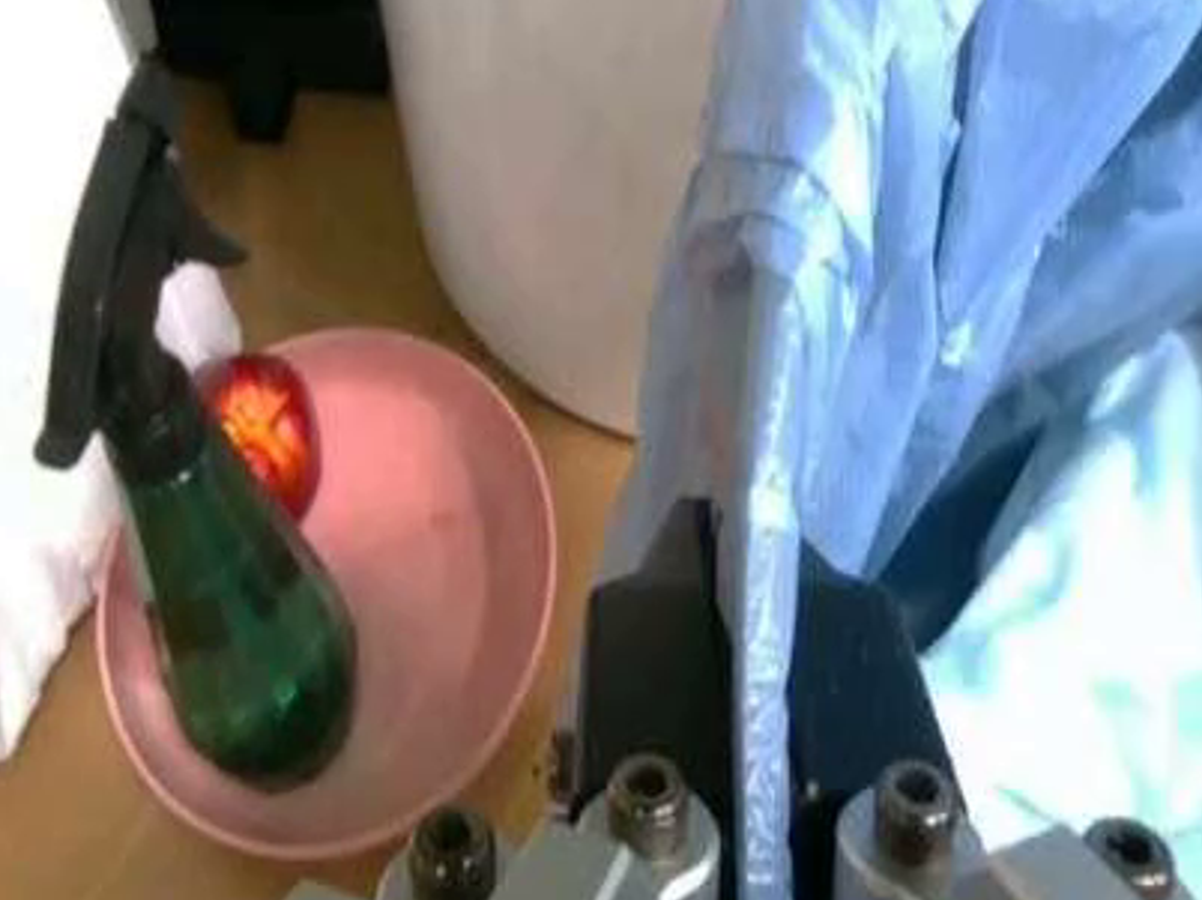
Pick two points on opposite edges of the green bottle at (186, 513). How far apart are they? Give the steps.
Real size ≈ 22.9 cm
Edge pixels: (87, 182), (269, 789)
Size in pixels = √((269 − 87)² + (789 − 182)²) = 634 px
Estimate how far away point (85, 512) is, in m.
0.48
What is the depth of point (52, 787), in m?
0.47
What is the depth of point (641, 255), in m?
0.48
